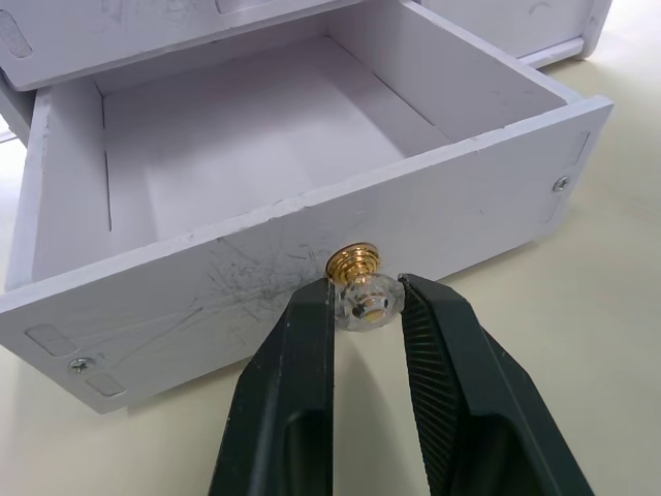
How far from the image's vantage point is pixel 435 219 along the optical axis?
100 mm

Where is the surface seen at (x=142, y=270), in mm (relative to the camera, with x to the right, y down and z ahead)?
(-35, 5, 77)

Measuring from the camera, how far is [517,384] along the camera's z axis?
6.2 centimetres

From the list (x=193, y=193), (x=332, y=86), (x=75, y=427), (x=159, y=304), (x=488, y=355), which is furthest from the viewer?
(x=332, y=86)

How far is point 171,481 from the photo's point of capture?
9.8cm

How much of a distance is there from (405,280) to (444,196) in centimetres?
2.2

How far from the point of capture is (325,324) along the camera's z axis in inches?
2.91

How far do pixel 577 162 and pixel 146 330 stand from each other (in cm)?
11.5

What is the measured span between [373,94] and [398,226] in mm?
111

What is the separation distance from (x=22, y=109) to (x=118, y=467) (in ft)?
0.36

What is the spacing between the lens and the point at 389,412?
98mm

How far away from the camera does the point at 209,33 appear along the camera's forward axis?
13.0 cm

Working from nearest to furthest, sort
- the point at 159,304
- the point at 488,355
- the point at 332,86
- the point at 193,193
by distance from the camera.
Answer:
the point at 488,355, the point at 159,304, the point at 193,193, the point at 332,86

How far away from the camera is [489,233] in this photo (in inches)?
4.52

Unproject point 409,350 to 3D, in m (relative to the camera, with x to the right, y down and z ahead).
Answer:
(0.018, 0.023, 0.088)

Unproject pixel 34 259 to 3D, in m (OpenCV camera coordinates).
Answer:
(-0.063, 0.003, 0.086)

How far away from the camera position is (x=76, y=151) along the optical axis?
5.56 inches

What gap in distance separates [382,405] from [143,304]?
61 millimetres

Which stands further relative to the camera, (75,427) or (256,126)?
(256,126)

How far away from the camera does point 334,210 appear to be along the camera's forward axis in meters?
0.08

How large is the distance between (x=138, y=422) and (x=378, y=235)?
82 mm
